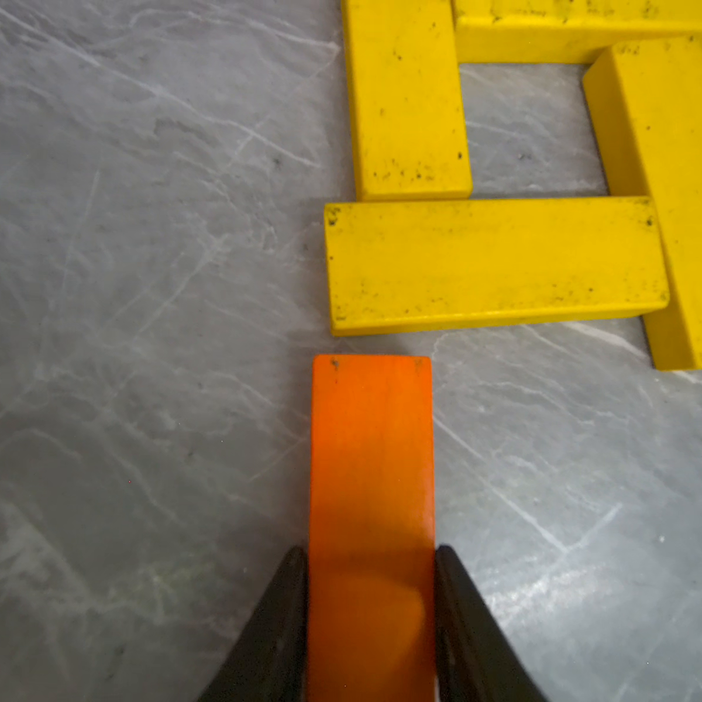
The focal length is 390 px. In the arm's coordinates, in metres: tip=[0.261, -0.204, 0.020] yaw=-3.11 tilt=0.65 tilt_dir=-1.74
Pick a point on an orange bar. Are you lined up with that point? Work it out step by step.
Orange bar: pixel (371, 551)
Spot straight below the gripper: (374, 566)
Gap right in the image ~ -0.002 m
Gap up in the image ~ 0.005 m
Image right, in the arm's axes = (cos(yaw), sin(yaw)) = (cos(-3.11), sin(-3.11)) = (-1.000, -0.032)
Image up, in the arm's axes = (-sin(yaw), cos(yaw)) = (0.032, -1.000)
Move = gap right * image right + gap up * image up = -0.002 * (-1.000, -0.032) + 0.005 * (0.032, -1.000) = (0.002, -0.005) m
Goal = tip + move = (0.261, -0.204) + (0.002, -0.005) = (0.263, -0.209) m
Length of the move = sqrt(0.002**2 + (-0.005)**2) = 0.005 m
Lined up (within 0.02 m)? 0.005 < 0.02, so yes
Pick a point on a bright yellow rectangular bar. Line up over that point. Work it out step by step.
Bright yellow rectangular bar: pixel (445, 264)
Spot straight below the gripper: (374, 566)
Gap right in the image ~ 0.017 m
Gap up in the image ~ 0.068 m
Image right, in the arm's axes = (cos(yaw), sin(yaw)) = (cos(-3.11), sin(-3.11)) = (-1.000, -0.032)
Image up, in the arm's axes = (-sin(yaw), cos(yaw)) = (0.032, -1.000)
Move = gap right * image right + gap up * image up = 0.017 * (-1.000, -0.032) + 0.068 * (0.032, -1.000) = (-0.015, -0.069) m
Goal = tip + move = (0.261, -0.204) + (-0.015, -0.069) = (0.246, -0.273) m
Length of the move = sqrt((-0.015)**2 + (-0.069)**2) = 0.071 m
Lined up already (within 0.02 m)? 0.071 >= 0.02, so no
